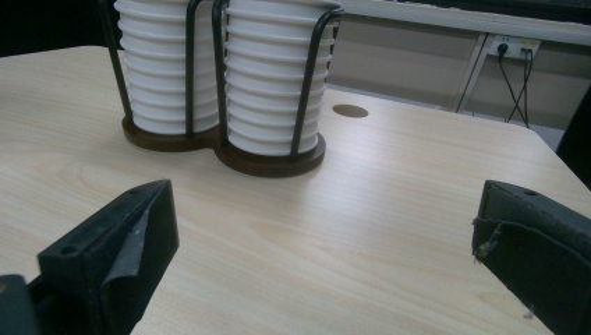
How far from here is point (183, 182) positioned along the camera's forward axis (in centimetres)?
24.2

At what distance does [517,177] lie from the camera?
0.295 metres

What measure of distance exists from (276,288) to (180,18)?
0.206 metres

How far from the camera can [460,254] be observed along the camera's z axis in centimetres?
20.0

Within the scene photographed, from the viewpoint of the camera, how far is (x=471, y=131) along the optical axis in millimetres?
387

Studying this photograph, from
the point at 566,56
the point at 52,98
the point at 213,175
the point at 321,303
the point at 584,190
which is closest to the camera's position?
the point at 321,303

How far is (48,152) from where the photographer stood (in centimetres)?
26.0

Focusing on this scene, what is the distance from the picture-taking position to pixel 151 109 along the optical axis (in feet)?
0.880

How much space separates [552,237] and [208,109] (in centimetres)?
26.7

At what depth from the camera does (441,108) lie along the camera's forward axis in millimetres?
1542

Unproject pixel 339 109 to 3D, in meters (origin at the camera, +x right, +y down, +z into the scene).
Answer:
(0.061, -0.079, 0.415)

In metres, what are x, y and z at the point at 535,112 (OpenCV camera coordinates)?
(1.128, -0.258, 1.407)

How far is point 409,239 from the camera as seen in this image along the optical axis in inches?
8.20

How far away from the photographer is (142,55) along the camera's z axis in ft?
0.797

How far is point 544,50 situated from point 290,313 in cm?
166.0

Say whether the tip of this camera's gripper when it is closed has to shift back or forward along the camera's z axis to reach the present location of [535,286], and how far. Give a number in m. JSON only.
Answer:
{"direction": "back", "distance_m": 0.041}

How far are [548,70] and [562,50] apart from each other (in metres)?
0.083

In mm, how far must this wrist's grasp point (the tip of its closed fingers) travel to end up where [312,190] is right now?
136

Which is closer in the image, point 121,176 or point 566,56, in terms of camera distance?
point 121,176

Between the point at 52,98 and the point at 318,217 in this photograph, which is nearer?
the point at 318,217

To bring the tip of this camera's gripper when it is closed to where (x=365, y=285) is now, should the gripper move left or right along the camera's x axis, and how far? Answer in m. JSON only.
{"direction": "right", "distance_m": 0.032}

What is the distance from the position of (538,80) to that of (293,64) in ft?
5.246

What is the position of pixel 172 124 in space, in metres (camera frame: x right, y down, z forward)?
(-0.111, -0.039, 0.274)

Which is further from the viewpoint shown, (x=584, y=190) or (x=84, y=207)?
(x=584, y=190)

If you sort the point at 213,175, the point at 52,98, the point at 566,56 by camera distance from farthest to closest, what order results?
1. the point at 566,56
2. the point at 52,98
3. the point at 213,175

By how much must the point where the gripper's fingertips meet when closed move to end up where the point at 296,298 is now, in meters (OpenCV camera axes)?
(-0.008, 0.063, 0.049)

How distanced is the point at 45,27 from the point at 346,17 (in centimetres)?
126.6
